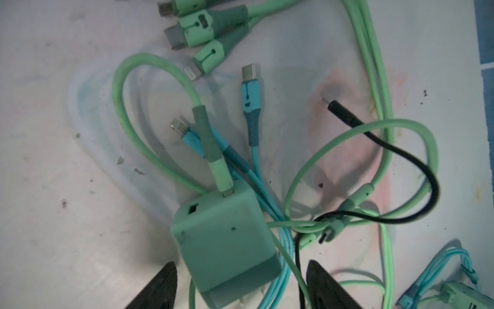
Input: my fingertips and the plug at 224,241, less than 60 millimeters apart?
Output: Yes
